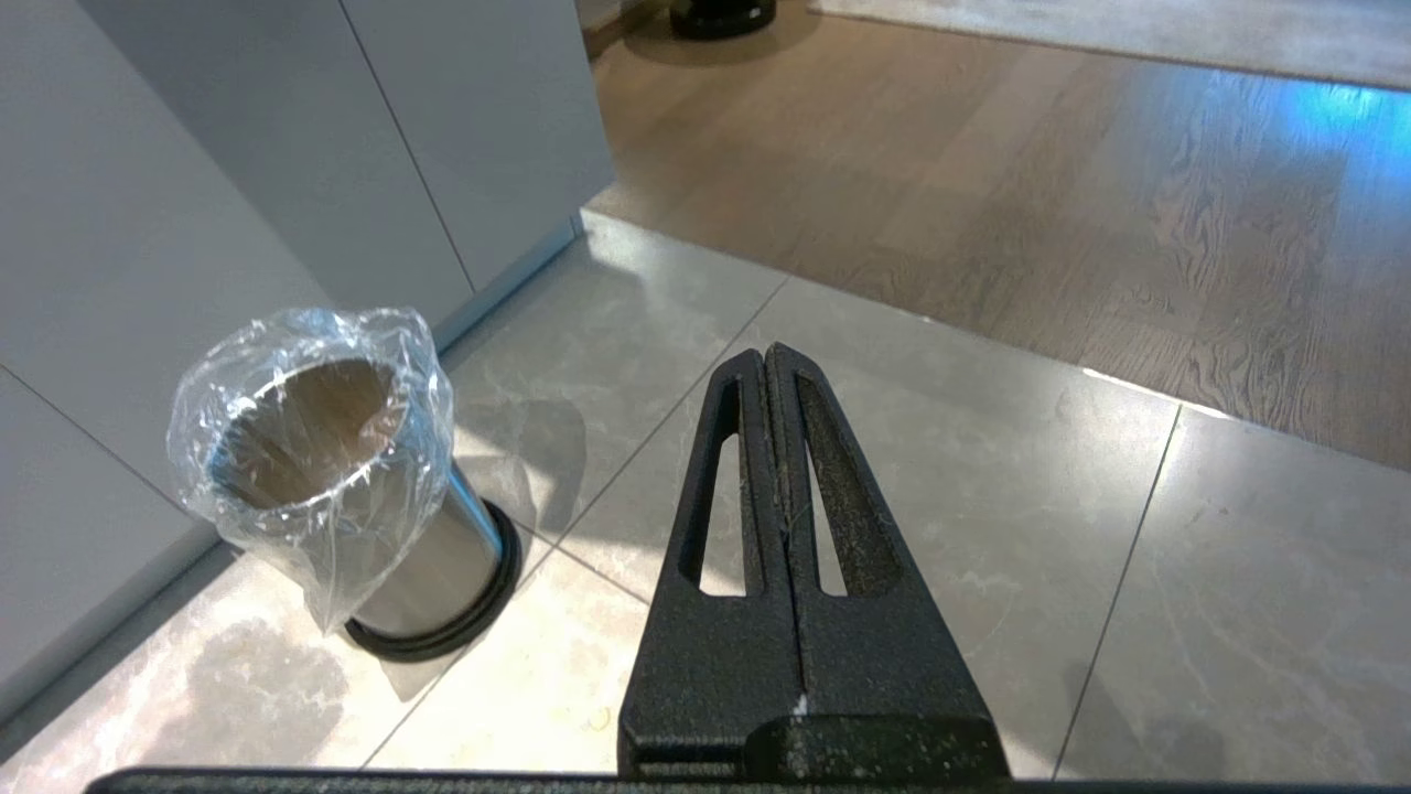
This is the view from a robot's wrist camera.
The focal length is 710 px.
Prompt: How much length does the trash bin have (millimetres)?
Response: 401 mm

